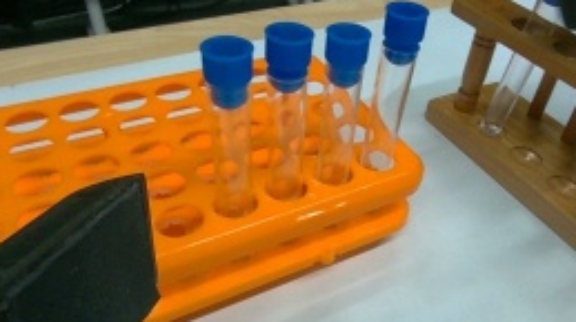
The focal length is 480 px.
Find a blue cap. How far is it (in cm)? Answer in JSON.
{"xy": [225, 49], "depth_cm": 14.9}
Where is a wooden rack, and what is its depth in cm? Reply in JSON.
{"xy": [565, 178], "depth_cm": 27.8}
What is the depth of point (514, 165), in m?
0.283
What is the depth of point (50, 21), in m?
1.723
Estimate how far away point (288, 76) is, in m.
0.162
